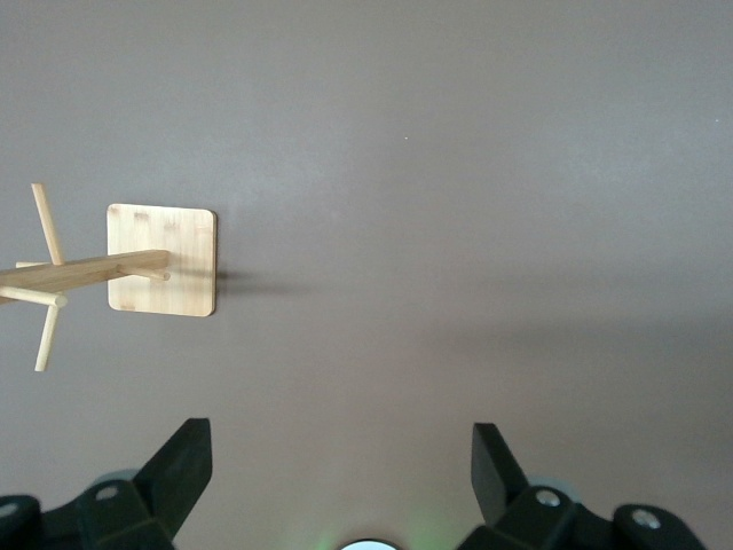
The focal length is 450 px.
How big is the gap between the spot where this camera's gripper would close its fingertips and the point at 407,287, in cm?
50.5

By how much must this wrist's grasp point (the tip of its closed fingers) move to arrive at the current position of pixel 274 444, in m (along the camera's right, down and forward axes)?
(-0.142, 0.198, 0.539)

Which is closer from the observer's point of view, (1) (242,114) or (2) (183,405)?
(1) (242,114)

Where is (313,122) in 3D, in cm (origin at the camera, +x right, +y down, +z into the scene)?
(-8.2, -22.7, 63.6)

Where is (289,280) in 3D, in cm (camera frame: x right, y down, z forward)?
(-12.1, 0.0, 66.7)

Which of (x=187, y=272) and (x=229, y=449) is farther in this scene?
(x=229, y=449)

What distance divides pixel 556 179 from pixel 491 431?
1.897 ft

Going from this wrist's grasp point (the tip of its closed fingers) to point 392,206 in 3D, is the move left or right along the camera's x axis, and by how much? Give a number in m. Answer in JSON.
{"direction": "right", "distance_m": 0.043}

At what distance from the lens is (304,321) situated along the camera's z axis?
0.675 meters

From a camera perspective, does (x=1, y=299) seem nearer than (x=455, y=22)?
Yes

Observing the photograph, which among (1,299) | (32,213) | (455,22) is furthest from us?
(32,213)

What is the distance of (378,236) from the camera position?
25.76 inches

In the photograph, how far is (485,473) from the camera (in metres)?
0.134

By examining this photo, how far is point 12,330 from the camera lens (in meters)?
0.693

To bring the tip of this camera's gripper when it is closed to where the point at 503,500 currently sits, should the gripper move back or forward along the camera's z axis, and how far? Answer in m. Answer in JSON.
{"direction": "back", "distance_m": 0.048}

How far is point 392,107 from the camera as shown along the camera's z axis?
2.066ft

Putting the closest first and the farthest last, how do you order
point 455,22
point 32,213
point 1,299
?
point 1,299
point 455,22
point 32,213

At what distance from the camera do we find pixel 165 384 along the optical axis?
0.696 m

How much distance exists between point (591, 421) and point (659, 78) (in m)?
0.506

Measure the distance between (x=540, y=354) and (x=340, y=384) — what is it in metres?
0.306

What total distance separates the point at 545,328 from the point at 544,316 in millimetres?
18

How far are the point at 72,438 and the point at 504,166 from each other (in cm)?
79.9

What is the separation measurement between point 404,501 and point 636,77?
2.353 ft

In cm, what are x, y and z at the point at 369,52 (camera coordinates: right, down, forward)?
(-0.1, -32.0, 62.1)

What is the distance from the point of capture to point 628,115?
620 mm

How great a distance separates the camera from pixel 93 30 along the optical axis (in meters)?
0.629

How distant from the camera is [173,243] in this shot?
0.657 metres
